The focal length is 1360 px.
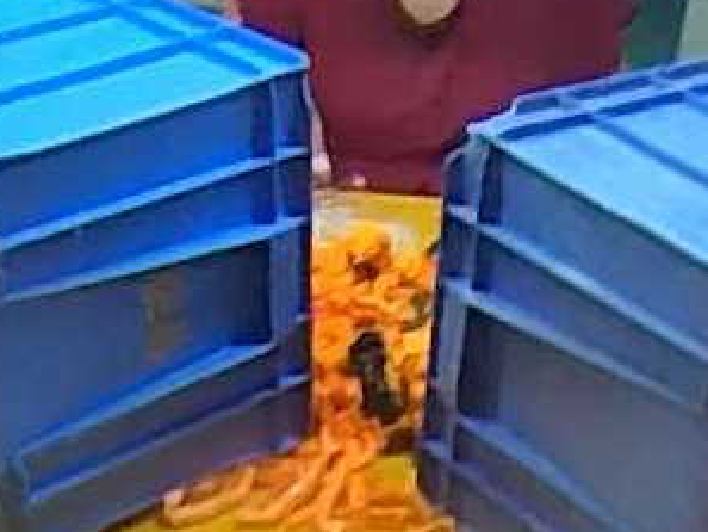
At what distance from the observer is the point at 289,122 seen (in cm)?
102.4

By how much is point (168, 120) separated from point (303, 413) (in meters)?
0.300

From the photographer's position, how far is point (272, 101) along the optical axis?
100.5 centimetres

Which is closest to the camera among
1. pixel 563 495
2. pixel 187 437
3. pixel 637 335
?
pixel 637 335

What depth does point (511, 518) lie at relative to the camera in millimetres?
1023

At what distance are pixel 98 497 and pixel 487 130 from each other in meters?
0.407

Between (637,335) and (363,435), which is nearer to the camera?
(637,335)

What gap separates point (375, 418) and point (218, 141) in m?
0.300

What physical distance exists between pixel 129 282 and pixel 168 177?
8.6cm

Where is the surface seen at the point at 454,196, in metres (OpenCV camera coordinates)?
(0.073, -0.050, 0.986)

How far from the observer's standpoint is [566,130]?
0.988 metres

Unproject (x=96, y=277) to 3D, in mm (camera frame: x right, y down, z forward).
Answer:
(-182, 9, 987)

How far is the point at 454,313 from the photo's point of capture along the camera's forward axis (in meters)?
1.002

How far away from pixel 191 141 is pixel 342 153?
0.821m

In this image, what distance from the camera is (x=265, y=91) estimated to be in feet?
3.275

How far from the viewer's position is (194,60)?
3.319 ft

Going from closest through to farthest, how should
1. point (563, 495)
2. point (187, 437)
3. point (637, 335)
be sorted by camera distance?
point (637, 335), point (563, 495), point (187, 437)

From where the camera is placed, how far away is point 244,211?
3.374ft

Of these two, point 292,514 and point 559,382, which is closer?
point 559,382

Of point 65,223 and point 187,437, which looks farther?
point 187,437

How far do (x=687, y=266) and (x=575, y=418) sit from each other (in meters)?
0.176

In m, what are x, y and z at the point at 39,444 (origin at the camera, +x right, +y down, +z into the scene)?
(-0.226, 0.129, 1.003)

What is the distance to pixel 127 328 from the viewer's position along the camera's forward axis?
1.024m
